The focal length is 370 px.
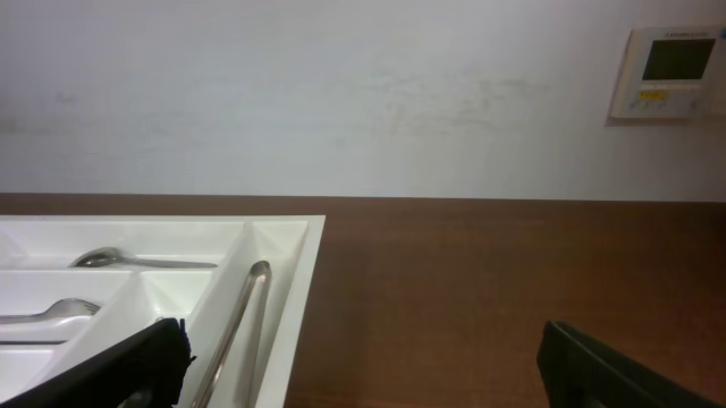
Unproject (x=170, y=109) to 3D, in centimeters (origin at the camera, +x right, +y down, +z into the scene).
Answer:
(-31.5, -15.5, 60.9)

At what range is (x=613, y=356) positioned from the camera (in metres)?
0.071

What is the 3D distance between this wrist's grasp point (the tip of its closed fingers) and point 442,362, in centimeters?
25.9

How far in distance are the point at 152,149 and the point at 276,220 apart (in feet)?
1.103

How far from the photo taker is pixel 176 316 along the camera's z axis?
37.6 centimetres

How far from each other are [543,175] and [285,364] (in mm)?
518

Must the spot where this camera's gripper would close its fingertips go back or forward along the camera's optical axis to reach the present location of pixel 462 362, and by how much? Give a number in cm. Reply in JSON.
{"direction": "forward", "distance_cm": 22.5}

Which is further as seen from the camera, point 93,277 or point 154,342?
point 93,277

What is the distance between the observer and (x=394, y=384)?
299mm

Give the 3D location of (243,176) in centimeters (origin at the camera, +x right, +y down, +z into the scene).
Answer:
(-20.5, -4.6, 64.9)

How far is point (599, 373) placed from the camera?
0.232 feet

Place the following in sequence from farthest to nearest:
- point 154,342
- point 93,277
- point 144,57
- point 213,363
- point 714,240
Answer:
point 144,57, point 714,240, point 93,277, point 213,363, point 154,342

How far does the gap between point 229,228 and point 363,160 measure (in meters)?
0.254

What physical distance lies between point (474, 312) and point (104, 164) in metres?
0.665

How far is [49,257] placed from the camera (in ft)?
1.572

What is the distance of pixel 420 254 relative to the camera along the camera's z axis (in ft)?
1.554

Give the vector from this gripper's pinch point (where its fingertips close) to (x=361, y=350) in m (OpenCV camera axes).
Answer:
(0.002, 0.100, 0.238)

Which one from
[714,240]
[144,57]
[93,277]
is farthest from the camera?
[144,57]

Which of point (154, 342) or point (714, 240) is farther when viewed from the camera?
point (714, 240)

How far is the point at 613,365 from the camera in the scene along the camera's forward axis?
0.068 meters

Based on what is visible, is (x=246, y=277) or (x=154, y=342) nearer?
(x=154, y=342)

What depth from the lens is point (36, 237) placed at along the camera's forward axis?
47.2 cm

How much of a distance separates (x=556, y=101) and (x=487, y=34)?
147 mm

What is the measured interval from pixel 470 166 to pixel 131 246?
1.679 feet

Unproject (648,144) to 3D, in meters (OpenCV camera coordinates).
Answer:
(0.447, -0.090, 0.564)

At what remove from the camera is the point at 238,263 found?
0.405 metres

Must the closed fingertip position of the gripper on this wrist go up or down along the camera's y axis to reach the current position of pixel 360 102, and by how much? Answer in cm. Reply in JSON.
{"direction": "up", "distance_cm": 19.3}
